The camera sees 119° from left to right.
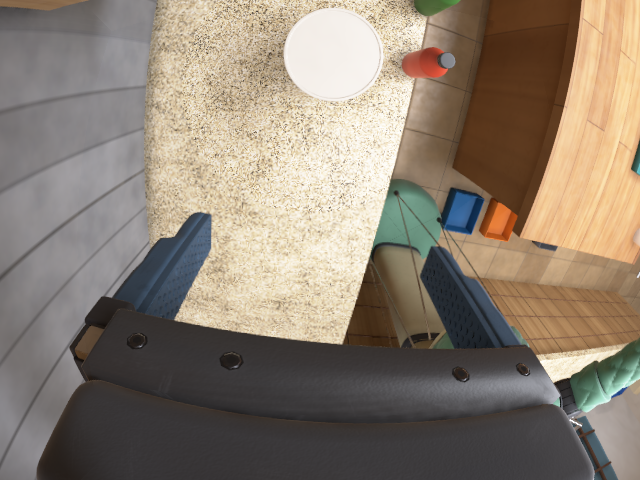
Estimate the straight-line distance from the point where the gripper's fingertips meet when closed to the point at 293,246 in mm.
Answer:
784

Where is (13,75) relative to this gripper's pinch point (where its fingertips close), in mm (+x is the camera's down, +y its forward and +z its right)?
(-244, 89, -449)

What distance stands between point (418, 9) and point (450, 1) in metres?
0.14

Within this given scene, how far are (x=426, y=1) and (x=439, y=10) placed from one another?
3.9 centimetres

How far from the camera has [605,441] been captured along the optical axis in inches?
61.69

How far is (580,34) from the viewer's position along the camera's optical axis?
2.083 ft

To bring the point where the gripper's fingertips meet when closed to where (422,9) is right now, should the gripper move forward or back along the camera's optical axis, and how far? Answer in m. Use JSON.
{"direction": "forward", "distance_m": 0.430}

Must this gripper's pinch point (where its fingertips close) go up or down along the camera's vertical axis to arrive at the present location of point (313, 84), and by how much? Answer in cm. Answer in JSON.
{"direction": "up", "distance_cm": 29.1}

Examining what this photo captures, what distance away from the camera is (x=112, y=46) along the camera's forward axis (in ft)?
1.52

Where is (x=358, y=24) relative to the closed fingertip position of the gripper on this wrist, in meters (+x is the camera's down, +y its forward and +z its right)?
(-0.397, 0.313, 0.069)

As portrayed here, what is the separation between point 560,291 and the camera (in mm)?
2156

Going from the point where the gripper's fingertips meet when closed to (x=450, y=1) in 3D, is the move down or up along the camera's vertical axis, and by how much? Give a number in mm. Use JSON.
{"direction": "up", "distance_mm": 511}

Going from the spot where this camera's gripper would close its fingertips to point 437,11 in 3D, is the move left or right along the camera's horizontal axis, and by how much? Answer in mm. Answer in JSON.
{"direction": "right", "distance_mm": 279}

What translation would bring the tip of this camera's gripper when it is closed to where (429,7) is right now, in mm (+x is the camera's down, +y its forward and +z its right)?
(-550, 397, 256)

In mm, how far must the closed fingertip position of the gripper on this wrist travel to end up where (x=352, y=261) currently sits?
819

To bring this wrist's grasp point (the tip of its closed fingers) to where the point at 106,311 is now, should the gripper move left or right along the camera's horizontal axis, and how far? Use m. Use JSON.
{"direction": "left", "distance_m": 0.060}

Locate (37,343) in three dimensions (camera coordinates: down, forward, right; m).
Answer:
(0.192, 0.378, -0.523)

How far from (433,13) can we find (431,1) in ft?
0.25

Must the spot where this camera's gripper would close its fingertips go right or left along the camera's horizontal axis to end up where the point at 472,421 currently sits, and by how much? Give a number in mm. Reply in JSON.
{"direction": "right", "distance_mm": 30}

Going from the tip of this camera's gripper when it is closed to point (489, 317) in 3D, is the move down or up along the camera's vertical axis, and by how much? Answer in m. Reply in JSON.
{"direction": "down", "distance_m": 0.026}
